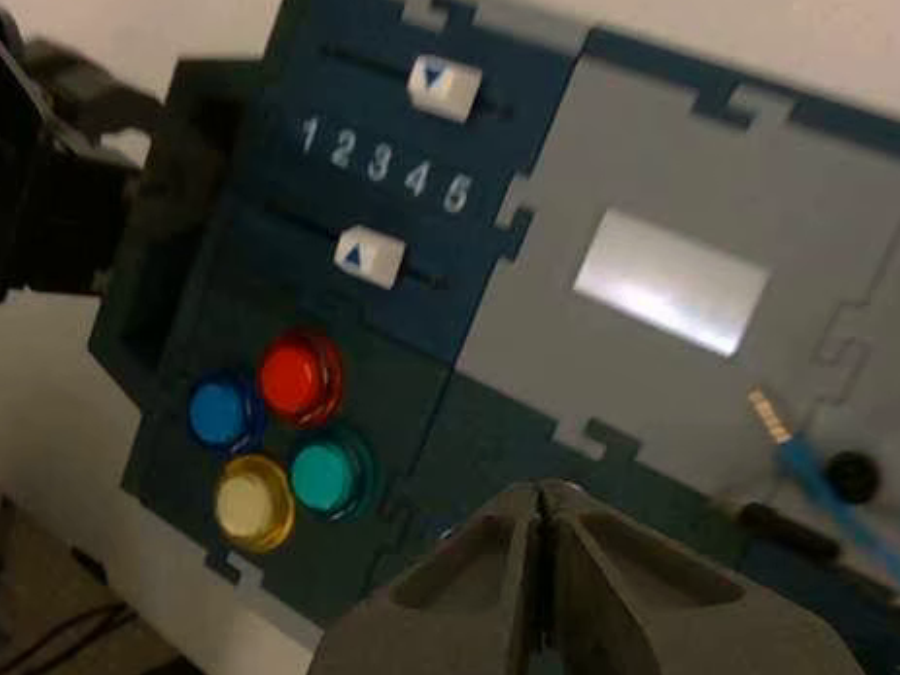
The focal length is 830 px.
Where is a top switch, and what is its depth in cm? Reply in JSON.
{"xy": [444, 84], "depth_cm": 24.2}
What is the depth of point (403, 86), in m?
0.265
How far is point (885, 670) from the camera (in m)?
0.210
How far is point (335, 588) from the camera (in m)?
0.276
